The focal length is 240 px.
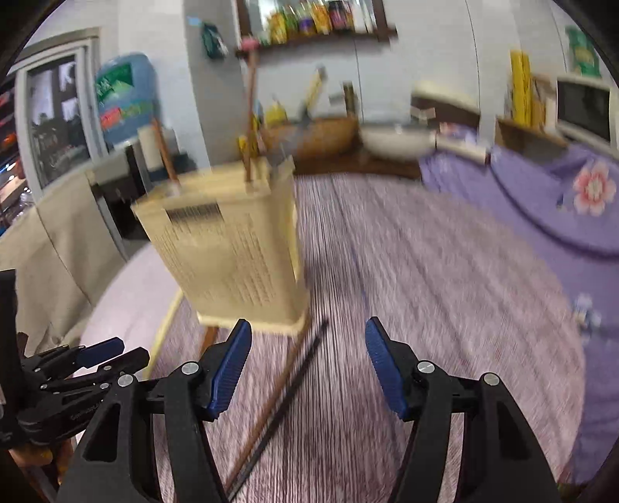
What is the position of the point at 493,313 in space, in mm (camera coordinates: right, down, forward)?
(211, 61, 208)

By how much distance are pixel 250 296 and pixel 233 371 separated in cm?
12.9

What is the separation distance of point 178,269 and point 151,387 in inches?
6.31

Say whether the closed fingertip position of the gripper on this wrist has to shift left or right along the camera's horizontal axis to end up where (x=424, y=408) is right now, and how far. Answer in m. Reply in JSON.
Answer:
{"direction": "right", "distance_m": 0.033}

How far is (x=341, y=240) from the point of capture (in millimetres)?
363

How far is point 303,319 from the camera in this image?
245mm

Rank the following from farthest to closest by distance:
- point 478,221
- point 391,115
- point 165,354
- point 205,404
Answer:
point 391,115 → point 478,221 → point 165,354 → point 205,404

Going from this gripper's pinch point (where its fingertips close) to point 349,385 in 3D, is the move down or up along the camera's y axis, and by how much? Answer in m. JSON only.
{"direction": "down", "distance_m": 0.072}

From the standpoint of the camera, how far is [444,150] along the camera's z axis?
1.900 ft

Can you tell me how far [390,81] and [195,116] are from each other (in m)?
0.855

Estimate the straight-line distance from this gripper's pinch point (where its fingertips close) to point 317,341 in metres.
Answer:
0.106

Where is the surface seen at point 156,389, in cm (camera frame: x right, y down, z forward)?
(-5.6, 4.7, 6.4)

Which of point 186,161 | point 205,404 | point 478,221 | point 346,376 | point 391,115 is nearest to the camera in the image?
point 205,404

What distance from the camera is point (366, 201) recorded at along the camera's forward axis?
0.461m

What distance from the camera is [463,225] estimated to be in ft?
1.161

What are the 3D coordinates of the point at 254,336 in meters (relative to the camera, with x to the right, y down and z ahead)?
(-0.058, 0.081, 0.240)

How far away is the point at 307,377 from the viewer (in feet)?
0.640

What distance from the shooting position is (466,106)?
1.998 ft

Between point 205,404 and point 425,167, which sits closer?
point 205,404

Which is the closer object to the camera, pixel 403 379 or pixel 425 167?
pixel 403 379

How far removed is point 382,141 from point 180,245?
0.666 meters

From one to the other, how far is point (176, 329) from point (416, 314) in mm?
282

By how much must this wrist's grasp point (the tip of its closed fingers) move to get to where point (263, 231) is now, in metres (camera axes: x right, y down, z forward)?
(-0.032, -0.056, 0.030)

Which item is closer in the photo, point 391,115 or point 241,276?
point 241,276

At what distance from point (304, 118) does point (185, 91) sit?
89.1 centimetres

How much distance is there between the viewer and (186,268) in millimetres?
201

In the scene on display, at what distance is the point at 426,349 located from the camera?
0.196m
